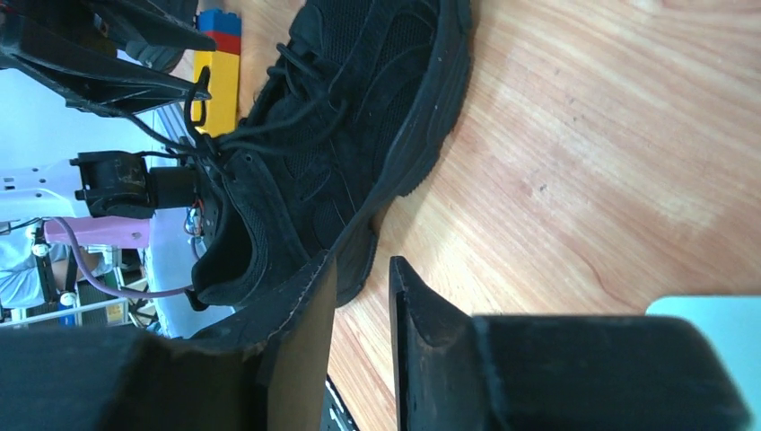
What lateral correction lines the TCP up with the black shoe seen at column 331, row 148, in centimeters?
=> left 1.9 cm
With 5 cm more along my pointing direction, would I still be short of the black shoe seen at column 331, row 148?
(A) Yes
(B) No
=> (A) Yes
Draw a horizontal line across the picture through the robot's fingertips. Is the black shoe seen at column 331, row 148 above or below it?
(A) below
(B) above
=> (B) above
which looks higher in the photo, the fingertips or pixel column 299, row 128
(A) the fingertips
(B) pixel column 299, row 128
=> (B) pixel column 299, row 128
